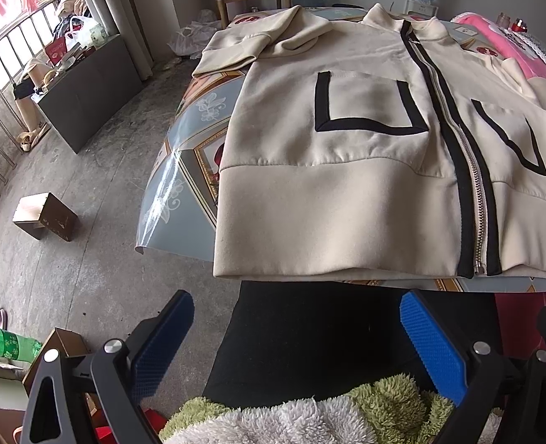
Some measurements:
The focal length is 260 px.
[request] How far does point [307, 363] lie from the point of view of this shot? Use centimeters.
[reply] 19.9
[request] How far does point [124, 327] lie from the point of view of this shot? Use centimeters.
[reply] 68.0
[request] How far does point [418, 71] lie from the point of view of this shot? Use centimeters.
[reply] 28.5
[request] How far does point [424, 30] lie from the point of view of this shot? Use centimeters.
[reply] 36.8
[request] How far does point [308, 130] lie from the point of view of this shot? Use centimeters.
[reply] 23.9
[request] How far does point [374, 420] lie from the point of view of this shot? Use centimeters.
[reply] 14.0
